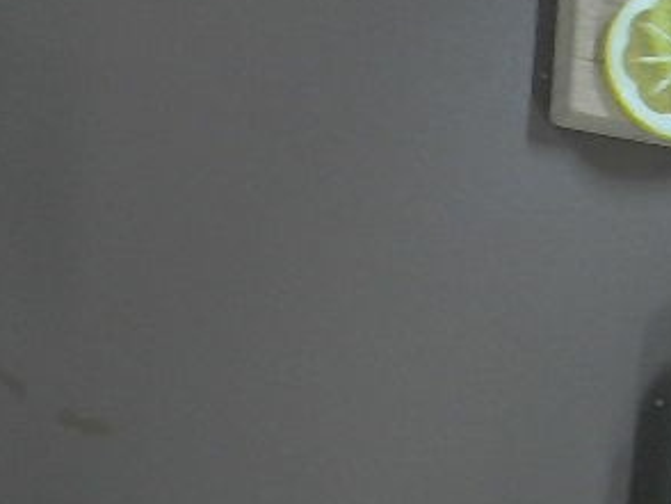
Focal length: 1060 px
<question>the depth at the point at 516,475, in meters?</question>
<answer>Around 0.360m.</answer>
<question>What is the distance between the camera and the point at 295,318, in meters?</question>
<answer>Around 0.354m.</answer>
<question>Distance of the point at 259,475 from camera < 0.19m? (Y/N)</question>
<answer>N.</answer>
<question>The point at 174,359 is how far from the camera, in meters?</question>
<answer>Around 0.344m.</answer>
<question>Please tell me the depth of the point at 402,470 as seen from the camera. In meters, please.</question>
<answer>Around 0.352m.</answer>
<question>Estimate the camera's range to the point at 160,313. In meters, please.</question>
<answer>Around 0.346m.</answer>
